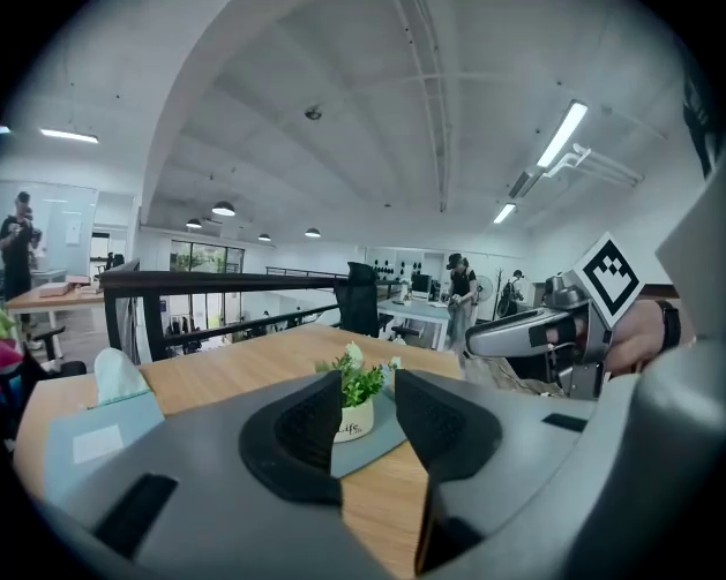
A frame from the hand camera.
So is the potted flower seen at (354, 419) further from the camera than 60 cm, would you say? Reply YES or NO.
NO.
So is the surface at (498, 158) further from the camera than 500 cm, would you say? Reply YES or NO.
NO.
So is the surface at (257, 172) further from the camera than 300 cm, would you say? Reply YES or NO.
YES.
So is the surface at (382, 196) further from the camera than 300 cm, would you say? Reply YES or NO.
YES.
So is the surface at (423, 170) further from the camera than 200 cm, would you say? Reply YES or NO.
YES.
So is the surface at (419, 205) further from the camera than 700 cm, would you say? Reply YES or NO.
NO.
